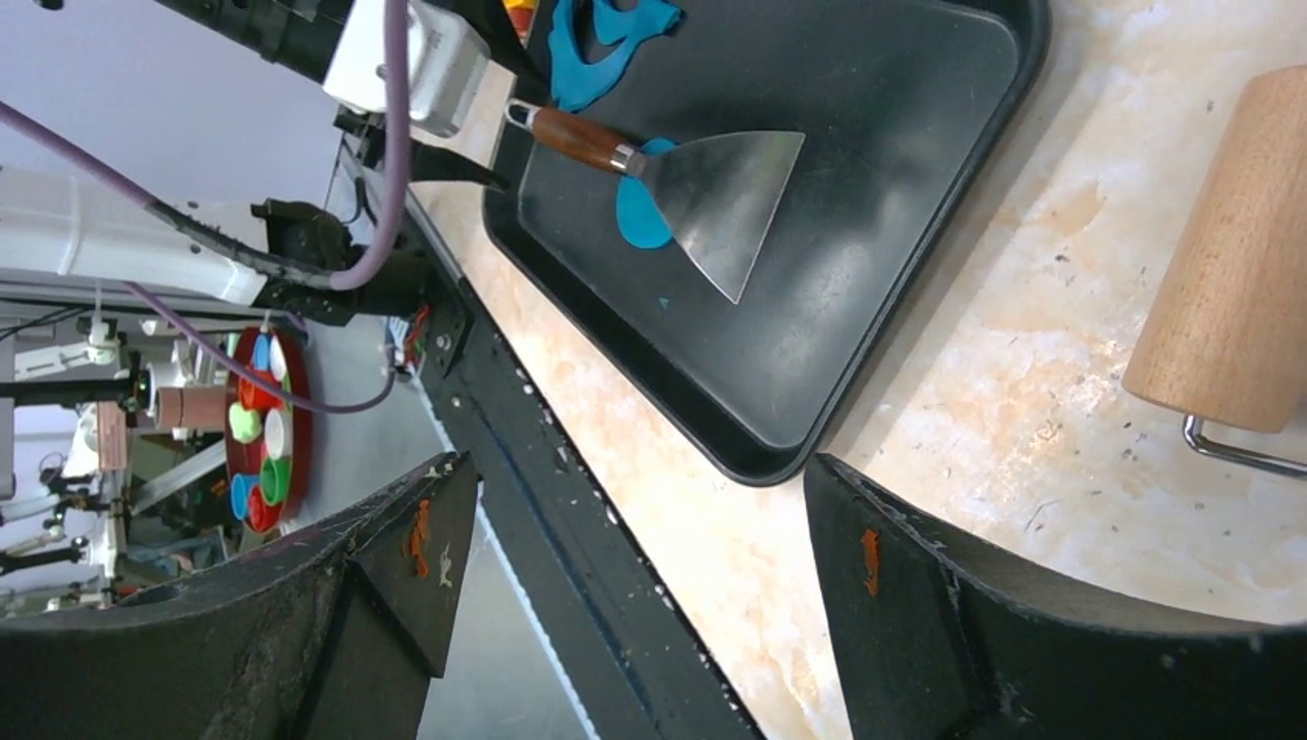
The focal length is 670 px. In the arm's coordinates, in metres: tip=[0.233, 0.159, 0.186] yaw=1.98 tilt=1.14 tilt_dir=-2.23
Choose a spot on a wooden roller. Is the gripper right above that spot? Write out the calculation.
Wooden roller: pixel (1218, 363)
Where the gripper would land: (952, 442)
Offset right in the picture ≈ 0.090 m
Offset up in the picture ≈ 0.025 m
Picture right, in the arm's axes = (cos(yaw), sin(yaw)) = (cos(1.98), sin(1.98)) = (-0.398, 0.917)
Picture up, in the arm's axes = (-sin(yaw), cos(yaw)) = (-0.917, -0.398)
Move = offset right × picture right + offset up × picture up = 0.090 × (-0.398, 0.917) + 0.025 × (-0.917, -0.398) = (-0.059, 0.073) m
Goal = tip + move = (0.233, 0.159) + (-0.059, 0.073) = (0.174, 0.232) m
Length of the move = √((-0.059)² + 0.073²) = 0.094 m
Lined up (within 0.02 m)? 0.094 ≥ 0.02, so no
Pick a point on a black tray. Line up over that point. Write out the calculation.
Black tray: pixel (896, 77)
Where the gripper would land: (952, 442)
Offset right in the picture ≈ -0.018 m
Offset up in the picture ≈ 0.158 m
Picture right, in the arm's axes = (cos(yaw), sin(yaw)) = (cos(1.98), sin(1.98)) = (-0.398, 0.917)
Picture up, in the arm's axes = (-sin(yaw), cos(yaw)) = (-0.917, -0.398)
Move = offset right × picture right + offset up × picture up = -0.018 × (-0.398, 0.917) + 0.158 × (-0.917, -0.398) = (-0.138, -0.079) m
Goal = tip + move = (0.233, 0.159) + (-0.138, -0.079) = (0.095, 0.080) m
Length of the move = √((-0.138)² + (-0.079)²) = 0.159 m
Lined up to begin with (within 0.02 m)? 0.159 ≥ 0.02, so no
